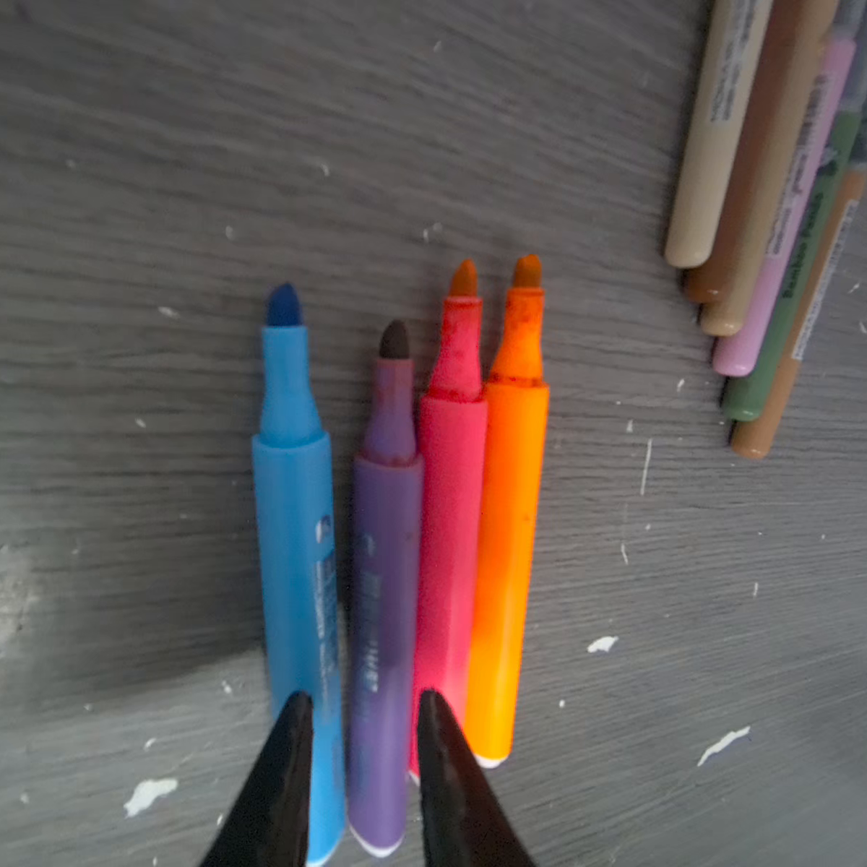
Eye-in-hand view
Is the target, the blue pen @ (x=292, y=449), left or right of where the fingers are?

left

Give the horizontal offset in the image from the fingertips to the orange pen @ (x=518, y=392). A rough figure will do. Write numbers in words.

one inch right

Teleop check: in the wrist view, should I jog up or down to line up with the orange pen @ (x=518, y=392), and how far? A rough figure will do. Write numbers in words.

two inches up

Checking: how far is the blue pen @ (x=292, y=449) from my camera right now? A rough figure will do. Write numbers in words.

three inches

The purple pen @ (x=388, y=462) within 0.9 inches of the fingers' ends? Return a boolean.

false

